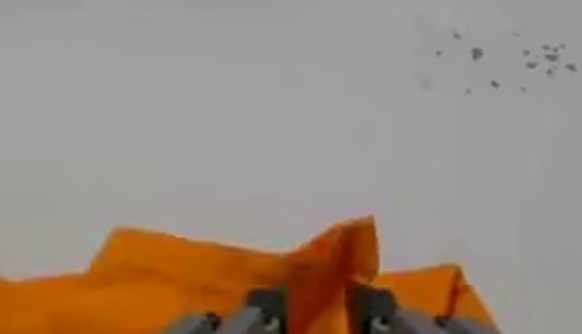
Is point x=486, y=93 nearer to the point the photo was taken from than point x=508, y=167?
no
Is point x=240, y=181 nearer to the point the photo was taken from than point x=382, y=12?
yes
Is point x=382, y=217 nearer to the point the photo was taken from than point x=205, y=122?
yes
